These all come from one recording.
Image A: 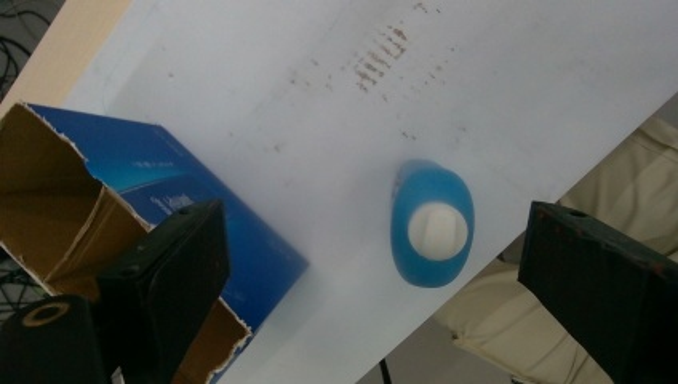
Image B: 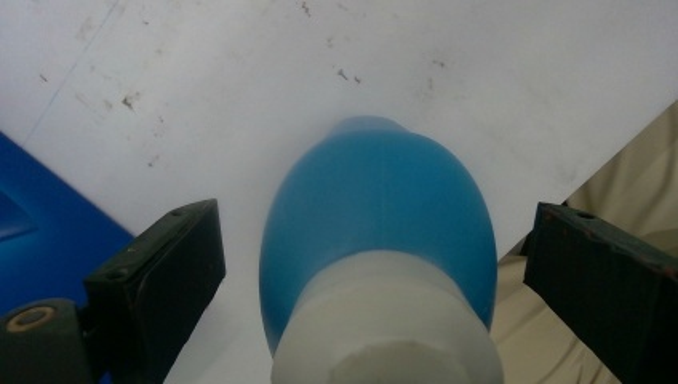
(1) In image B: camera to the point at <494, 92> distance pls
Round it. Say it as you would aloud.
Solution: Twenty centimetres.
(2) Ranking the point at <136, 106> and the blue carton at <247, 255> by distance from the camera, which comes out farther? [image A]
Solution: The point at <136, 106>.
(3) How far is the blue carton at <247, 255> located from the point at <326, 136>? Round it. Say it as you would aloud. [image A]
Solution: Fourteen centimetres.
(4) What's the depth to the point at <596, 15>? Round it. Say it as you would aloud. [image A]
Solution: Thirty-one centimetres.
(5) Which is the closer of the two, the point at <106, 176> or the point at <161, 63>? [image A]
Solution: The point at <106, 176>.
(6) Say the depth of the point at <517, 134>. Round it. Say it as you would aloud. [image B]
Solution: Twenty centimetres.
